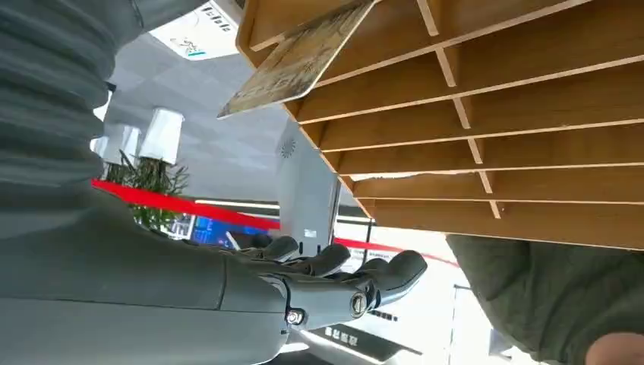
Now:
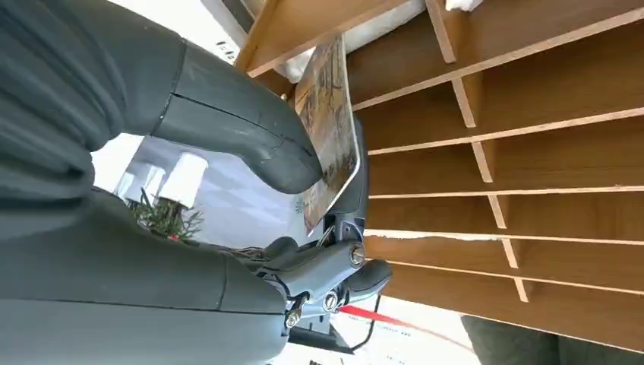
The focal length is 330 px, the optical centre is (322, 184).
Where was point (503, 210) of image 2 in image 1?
[480, 149]
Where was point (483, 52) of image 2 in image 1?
[461, 27]
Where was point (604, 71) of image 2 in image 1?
[556, 36]
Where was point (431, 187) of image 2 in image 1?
[421, 136]
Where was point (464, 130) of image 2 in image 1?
[447, 89]
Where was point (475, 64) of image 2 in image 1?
[455, 37]
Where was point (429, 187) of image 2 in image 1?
[419, 136]
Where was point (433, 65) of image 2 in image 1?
[419, 36]
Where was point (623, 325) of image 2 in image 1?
[570, 228]
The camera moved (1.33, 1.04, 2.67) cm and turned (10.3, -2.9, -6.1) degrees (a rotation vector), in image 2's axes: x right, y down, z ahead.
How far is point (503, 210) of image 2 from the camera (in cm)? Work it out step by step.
In image 1: (480, 149)
Lens distortion: small
Without the rotation = (480, 149) rotated by (-10.3, 2.9, 6.1) degrees = (501, 227)
Shift in y = 227 - 210 = 17 px
Pixels from centre = 227 - 184 = 43 px
Depth = (focal length * move down - pixels from centre * move ahead) / shift = (330 * 1.04 - 43 * 2.67) / 17 = (343.2 - 114.81) / 17 = 228.39 / 17 = 13.4 cm
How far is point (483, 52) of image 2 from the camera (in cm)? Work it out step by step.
In image 1: (461, 27)
Lens distortion: small
Without the rotation = (461, 27) rotated by (-10.3, 2.9, 6.1) degrees = (484, 107)
Shift in y = 107 - 52 = 55 px
Pixels from centre = 107 - 184 = -77 px
Depth = (focal length * move down - pixels from centre * move ahead) / shift = (330 * 1.04 - (-77) * 2.67) / 55 = (343.2 - (-205.59)) / 55 = 548.79 / 55 = 10.0 cm
